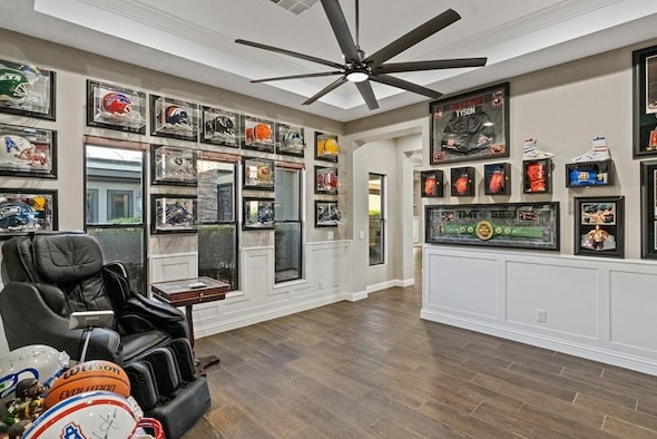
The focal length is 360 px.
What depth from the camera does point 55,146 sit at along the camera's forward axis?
3.32 meters

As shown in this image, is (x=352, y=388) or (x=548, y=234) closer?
(x=352, y=388)

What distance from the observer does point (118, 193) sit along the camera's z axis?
3.74 metres

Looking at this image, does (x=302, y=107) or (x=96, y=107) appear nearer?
(x=96, y=107)

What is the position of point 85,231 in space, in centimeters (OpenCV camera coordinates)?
(-236, 12, 351)

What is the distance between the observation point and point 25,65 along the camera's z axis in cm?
316

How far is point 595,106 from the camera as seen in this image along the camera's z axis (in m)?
3.54

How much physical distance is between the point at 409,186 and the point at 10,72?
6006mm

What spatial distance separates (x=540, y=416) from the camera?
2506 millimetres

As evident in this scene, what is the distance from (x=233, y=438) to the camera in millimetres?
2318

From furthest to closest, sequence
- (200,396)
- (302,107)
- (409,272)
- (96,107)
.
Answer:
(409,272)
(302,107)
(96,107)
(200,396)

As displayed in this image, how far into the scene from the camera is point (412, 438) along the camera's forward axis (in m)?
2.28

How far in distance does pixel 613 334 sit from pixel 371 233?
408 centimetres

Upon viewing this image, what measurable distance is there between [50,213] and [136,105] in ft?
4.42

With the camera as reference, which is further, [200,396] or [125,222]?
[125,222]

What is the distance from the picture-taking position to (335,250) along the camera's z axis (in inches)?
232

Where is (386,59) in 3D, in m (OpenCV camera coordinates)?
(0.43, -1.16, 2.62)

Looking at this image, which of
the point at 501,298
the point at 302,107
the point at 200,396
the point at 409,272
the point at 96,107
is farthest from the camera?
the point at 409,272

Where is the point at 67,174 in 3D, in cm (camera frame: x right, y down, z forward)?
(-245, -42, 340)

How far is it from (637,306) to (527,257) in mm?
1029

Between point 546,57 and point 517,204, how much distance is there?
5.05 ft

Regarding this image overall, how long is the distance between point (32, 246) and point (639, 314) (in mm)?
5094

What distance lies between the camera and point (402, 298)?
613 cm
